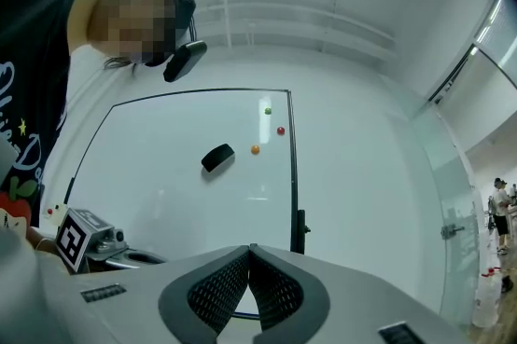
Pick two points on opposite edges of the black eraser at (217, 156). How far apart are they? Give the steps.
Physical size ≈ 10.3 cm
Endpoints: (203, 166), (230, 147)
Apparent size = √((230 - 203)² + (166 - 147)²) = 33 px
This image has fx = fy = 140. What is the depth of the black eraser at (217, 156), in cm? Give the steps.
Depth = focal length × physical size / apparent size = 140 × 10.3 / 33 = 43.7 cm
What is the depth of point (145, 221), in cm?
39.4
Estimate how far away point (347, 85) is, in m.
1.183
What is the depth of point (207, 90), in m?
0.624
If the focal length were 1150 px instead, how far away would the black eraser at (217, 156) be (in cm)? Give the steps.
Depth = focal length × physical size / apparent size = 1150 × 10.3 / 33 = 358.9 cm
